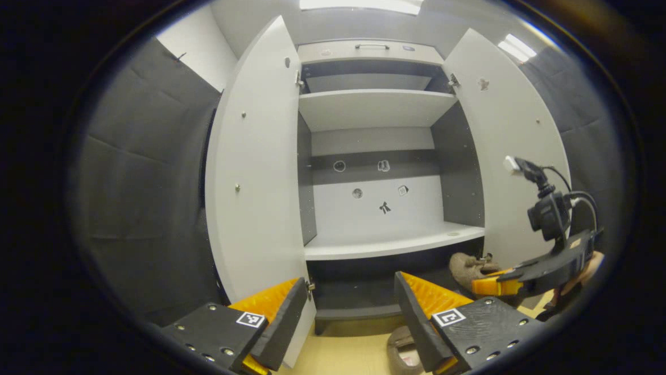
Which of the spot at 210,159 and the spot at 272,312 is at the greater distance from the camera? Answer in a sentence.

Given the spot at 210,159 and the spot at 272,312, the farther one from the lens is the spot at 210,159.

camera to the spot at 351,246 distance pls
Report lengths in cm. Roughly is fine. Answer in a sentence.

As far as I can tell, the spot at 351,246 is 46cm from the camera.

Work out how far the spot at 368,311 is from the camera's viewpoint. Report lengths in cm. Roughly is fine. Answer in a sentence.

The spot at 368,311 appears at a camera distance of 39cm.

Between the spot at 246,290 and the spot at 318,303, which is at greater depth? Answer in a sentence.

Of the pair the spot at 246,290 and the spot at 318,303, the one farther out is the spot at 318,303.

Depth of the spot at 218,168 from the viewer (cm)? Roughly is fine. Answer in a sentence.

The range from the camera to the spot at 218,168 is 15cm.

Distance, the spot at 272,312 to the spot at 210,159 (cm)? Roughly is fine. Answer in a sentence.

The real-world distance between the spot at 272,312 and the spot at 210,159 is approximately 16cm.

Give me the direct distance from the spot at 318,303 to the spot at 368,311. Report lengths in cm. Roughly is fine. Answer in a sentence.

The spot at 368,311 lies at a distance from the spot at 318,303 of about 16cm.

